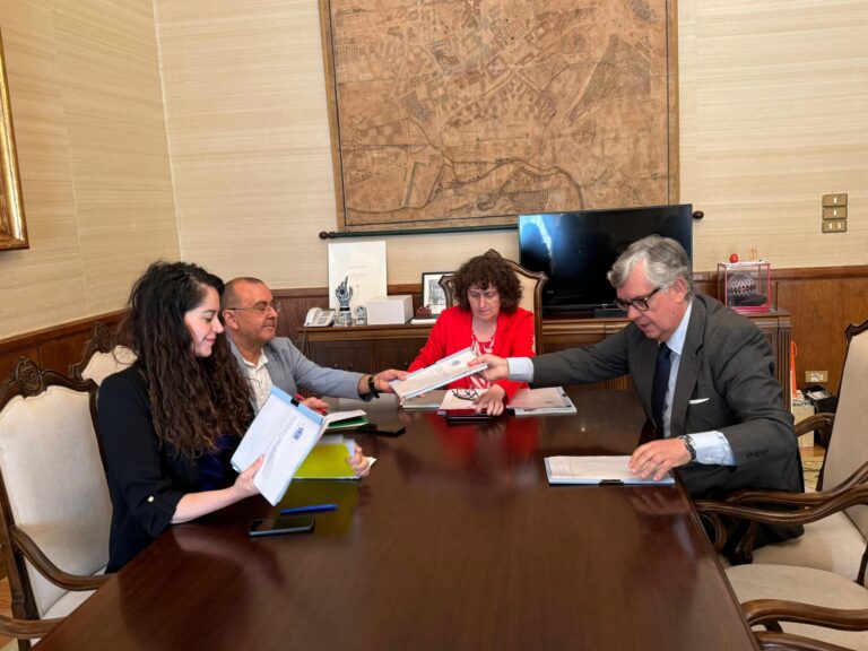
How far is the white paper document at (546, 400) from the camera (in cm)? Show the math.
Endpoints: (507, 408), (574, 405)
True size: about 25.1 cm
Size in the image = sqrt((574 - 507)^2 + (408 - 405)^2) = 67 px
Focal length: about 730 px
Distance from the camera = focal length * true size / size in the image = 730 * 25.1 / 67 = 273.5 cm
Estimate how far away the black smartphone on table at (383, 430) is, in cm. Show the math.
Endpoints: (356, 429), (406, 431)
True size: about 17.0 cm
Size in the image = sqrt((406 - 356)^2 + (431 - 429)^2) = 50 px
Distance from the camera = focal length * true size / size in the image = 730 * 17.0 / 50 = 248.2 cm
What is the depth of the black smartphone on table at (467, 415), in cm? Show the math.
Endpoints: (445, 418), (494, 417)
True size: about 17.2 cm
Size in the image = sqrt((494 - 445)^2 + (418 - 417)^2) = 49 px
Distance from the camera = focal length * true size / size in the image = 730 * 17.2 / 49 = 256.2 cm
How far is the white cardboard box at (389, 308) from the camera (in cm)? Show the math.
Endpoints: (366, 311), (412, 309)
True size: about 29.1 cm
Size in the image = sqrt((412 - 366)^2 + (311 - 309)^2) = 46 px
Distance from the camera = focal length * true size / size in the image = 730 * 29.1 / 46 = 461.8 cm
